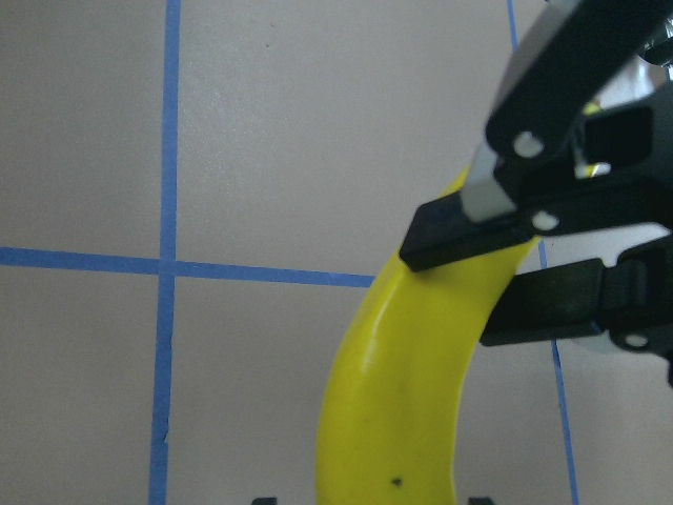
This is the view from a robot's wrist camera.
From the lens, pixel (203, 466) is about 298 millimetres away.
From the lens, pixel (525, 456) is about 450 millimetres away.
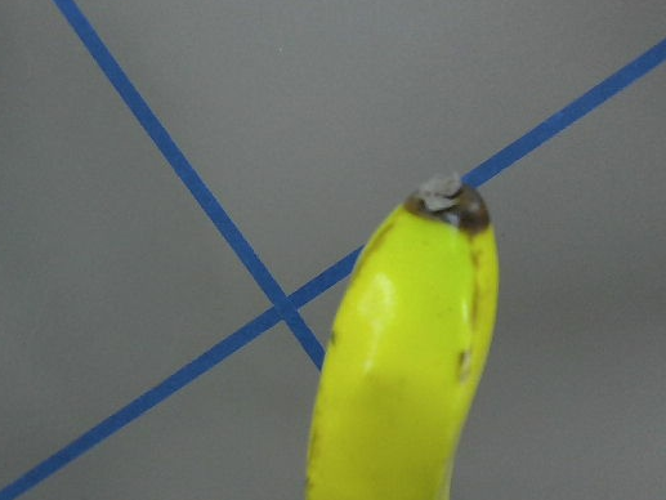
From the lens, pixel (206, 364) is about 369 millimetres away.
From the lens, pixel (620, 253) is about 345 millimetres away.
